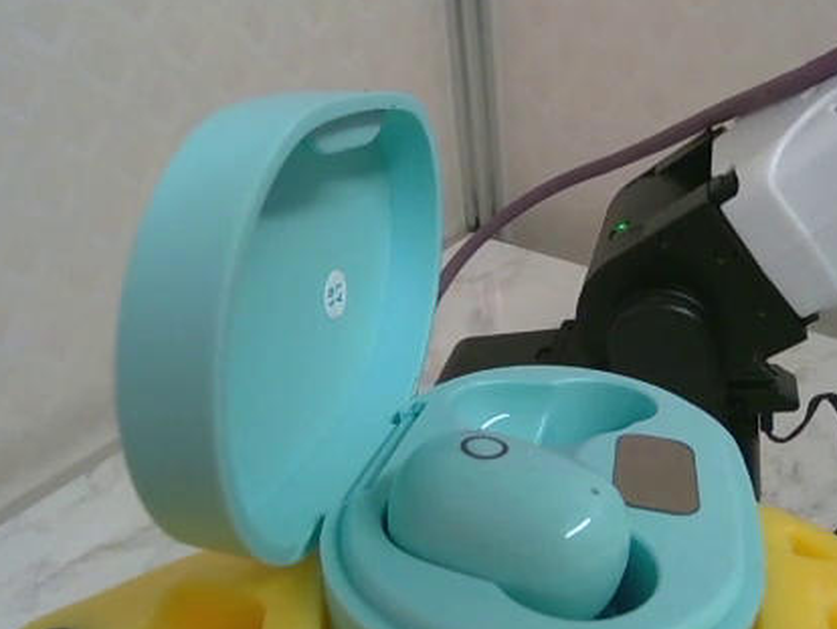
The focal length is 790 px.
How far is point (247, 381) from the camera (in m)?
0.072
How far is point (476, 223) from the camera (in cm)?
93.4
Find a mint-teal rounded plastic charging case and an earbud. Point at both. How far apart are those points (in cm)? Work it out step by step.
Mint-teal rounded plastic charging case: at (280, 302), depth ≈ 7.9 cm
Earbud: at (490, 506), depth ≈ 6.6 cm
Gap in the image plane ≈ 2.8 cm
Depth gap = 7.9 - 6.6 = 1.3 cm
Distance = sqrt(gap in the image plane^2 + depth gap^2) = sqrt(2.8^2 + 1.3^2) = 3.1 cm
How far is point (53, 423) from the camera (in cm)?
58.2
